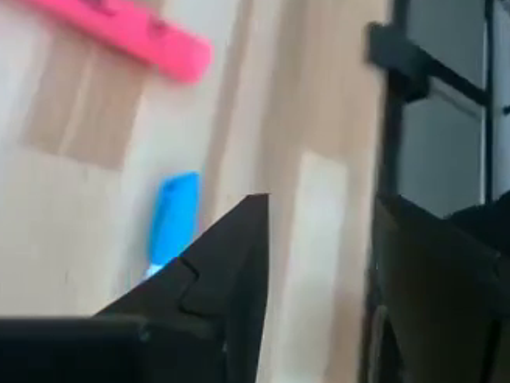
<question>In the wrist camera's image, what's the vertical gap between the blue-capped marker and the gripper's pointing direction?
[A] 4 cm down
[B] 4 cm up</question>
<answer>A</answer>
<question>Which way, and how far, should the hand shift sideways to be centered on the blue-capped marker?
[A] 5 cm left
[B] 5 cm right</question>
<answer>A</answer>
<question>how far ahead along the gripper direction is the blue-capped marker
[A] 4 cm
[B] 15 cm
[C] 8 cm
[D] 2 cm</question>
<answer>C</answer>
